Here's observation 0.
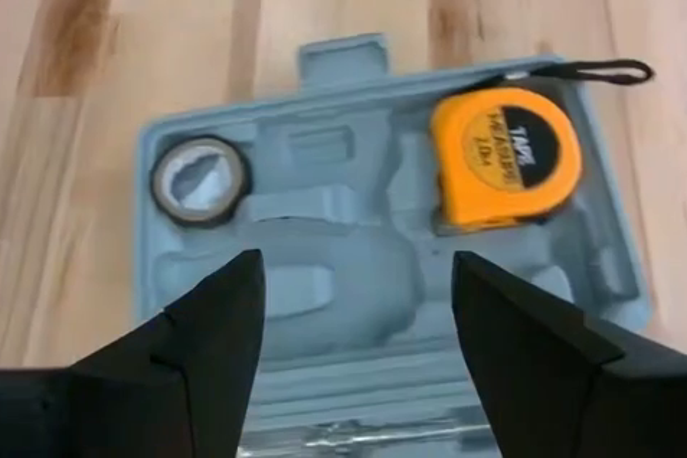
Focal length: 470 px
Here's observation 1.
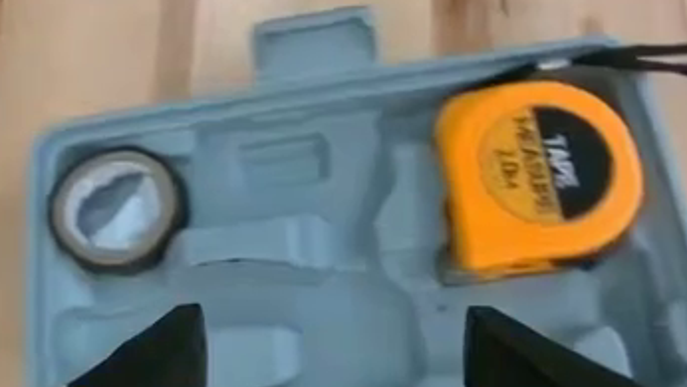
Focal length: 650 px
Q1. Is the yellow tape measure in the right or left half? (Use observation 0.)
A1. right

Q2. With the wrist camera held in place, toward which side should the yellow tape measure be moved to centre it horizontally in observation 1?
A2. left

